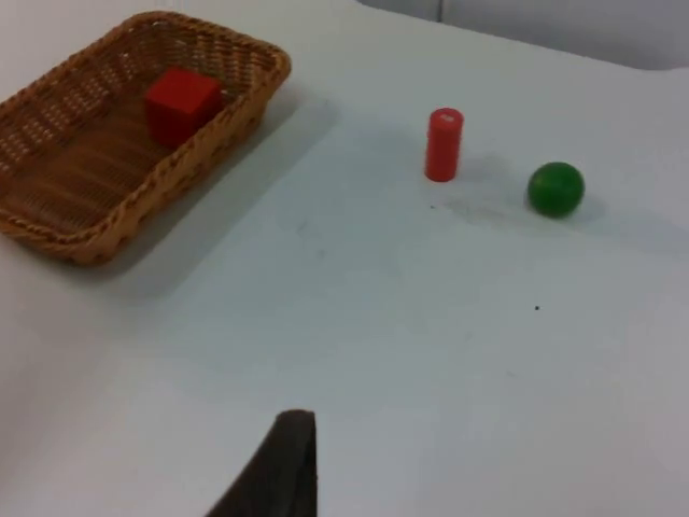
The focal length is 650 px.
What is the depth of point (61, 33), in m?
0.782
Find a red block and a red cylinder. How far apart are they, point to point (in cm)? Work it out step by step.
Red block: pixel (185, 99), depth ≈ 57.0 cm
Red cylinder: pixel (446, 123), depth ≈ 54.4 cm
Gap across the image ≈ 22.3 cm
Depth gap = 57.0 − 54.4 = 2.6 cm
Distance = √(gap across the image² + depth gap²) = √(22.3² + 2.6²) = 22.5 cm
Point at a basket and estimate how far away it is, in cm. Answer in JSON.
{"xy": [84, 175], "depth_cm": 59.0}
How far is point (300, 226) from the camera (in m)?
0.557
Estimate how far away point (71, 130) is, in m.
0.623
